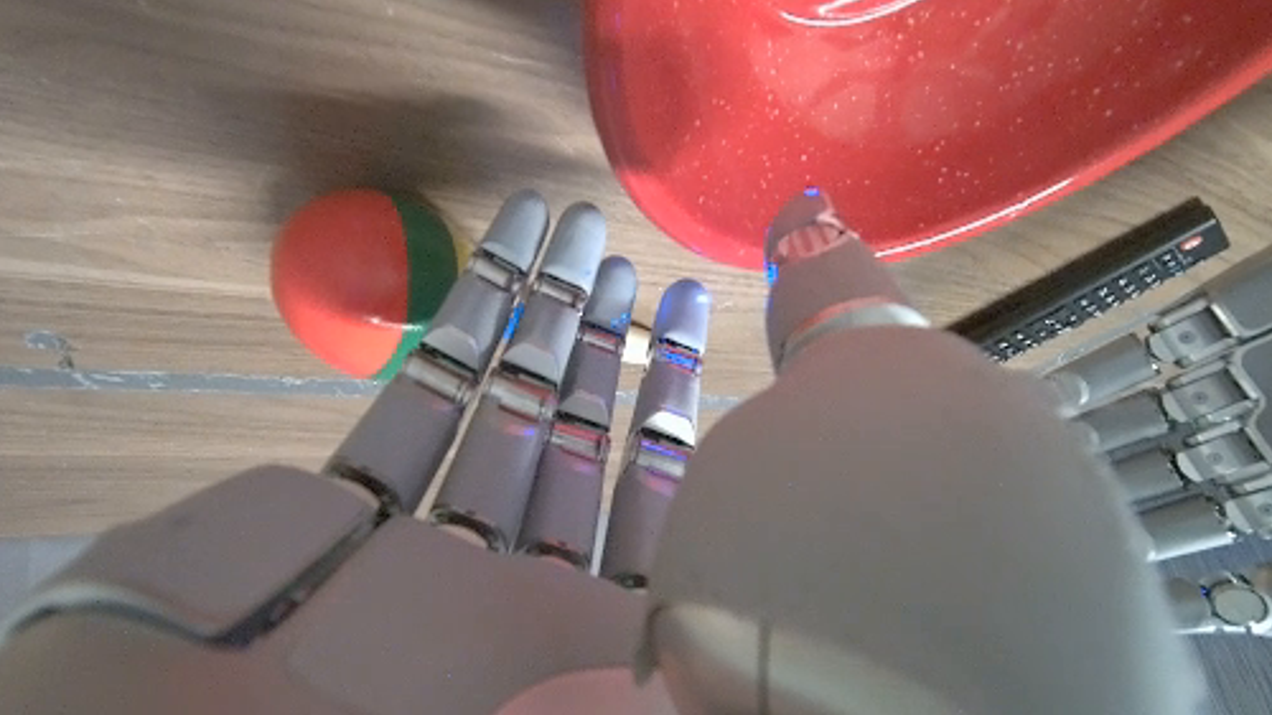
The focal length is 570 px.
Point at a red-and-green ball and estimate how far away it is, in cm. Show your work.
Location: (362, 258)
Opposite edges: (308, 347), (408, 196)
Span in the image = √((408 - 308)² + (347 - 196)²) = 181 px
Physical span ≈ 5.2 cm
Depth = focal length · physical span / span in the image = 570 · 5.2 / 181 = 16.4 cm
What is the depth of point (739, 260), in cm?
17.5
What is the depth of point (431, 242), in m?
0.173
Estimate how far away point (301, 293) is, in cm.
16.4
